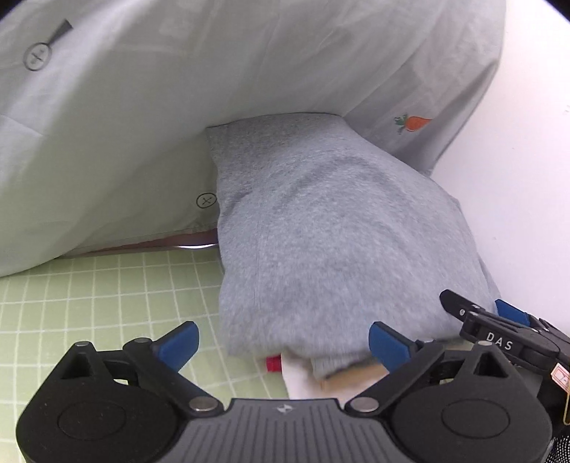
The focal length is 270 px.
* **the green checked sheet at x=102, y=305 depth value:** 31.6 centimeters.
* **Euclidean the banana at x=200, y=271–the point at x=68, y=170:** Can't see any banana.
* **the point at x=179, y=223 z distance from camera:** 33.5 centimeters.
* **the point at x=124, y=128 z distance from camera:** 20.7 centimeters.
